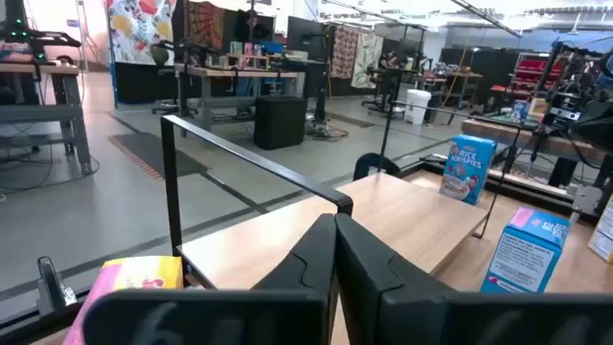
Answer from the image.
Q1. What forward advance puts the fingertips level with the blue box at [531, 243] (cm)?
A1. Around 12.8 centimetres forward.

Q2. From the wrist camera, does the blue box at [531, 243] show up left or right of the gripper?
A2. Right, I think.

